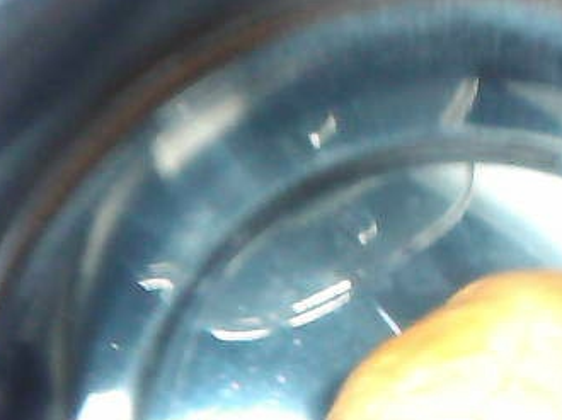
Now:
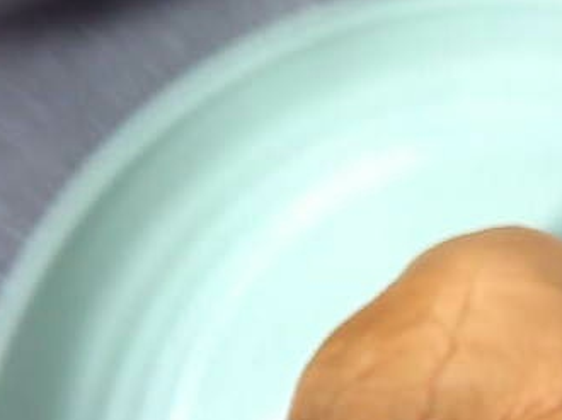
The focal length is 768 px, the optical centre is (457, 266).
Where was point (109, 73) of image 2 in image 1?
out of view
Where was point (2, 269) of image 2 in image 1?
out of view
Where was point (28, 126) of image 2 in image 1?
out of view
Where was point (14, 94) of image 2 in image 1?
out of view
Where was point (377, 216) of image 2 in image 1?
out of view
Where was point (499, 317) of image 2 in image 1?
moved
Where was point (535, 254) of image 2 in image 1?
moved
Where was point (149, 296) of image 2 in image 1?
out of view
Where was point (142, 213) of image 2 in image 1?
out of view
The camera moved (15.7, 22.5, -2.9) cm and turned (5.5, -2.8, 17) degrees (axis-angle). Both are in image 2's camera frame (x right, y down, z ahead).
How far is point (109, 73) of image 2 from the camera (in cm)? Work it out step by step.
Match in image 1: out of view, so can't triangulate
Estimated depth ≈ 18.6 cm
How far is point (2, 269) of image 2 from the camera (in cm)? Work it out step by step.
Match in image 1: out of view, so can't triangulate
Estimated depth ≈ 18.0 cm
